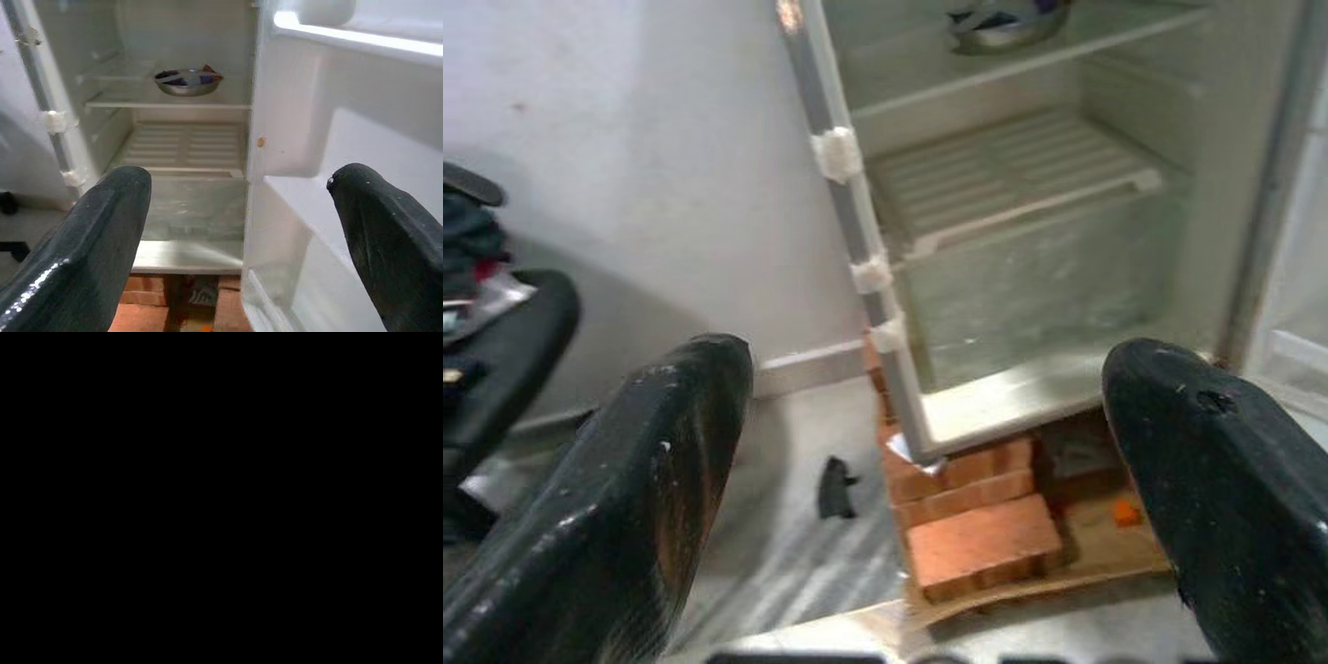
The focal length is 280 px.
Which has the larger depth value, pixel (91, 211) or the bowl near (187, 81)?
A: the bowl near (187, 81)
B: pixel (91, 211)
A
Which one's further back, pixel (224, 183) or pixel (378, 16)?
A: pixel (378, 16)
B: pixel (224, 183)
B
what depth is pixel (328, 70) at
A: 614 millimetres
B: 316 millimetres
B
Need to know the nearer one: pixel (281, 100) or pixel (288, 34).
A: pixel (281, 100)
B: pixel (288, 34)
B
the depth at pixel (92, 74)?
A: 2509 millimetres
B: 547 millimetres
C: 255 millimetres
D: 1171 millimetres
B
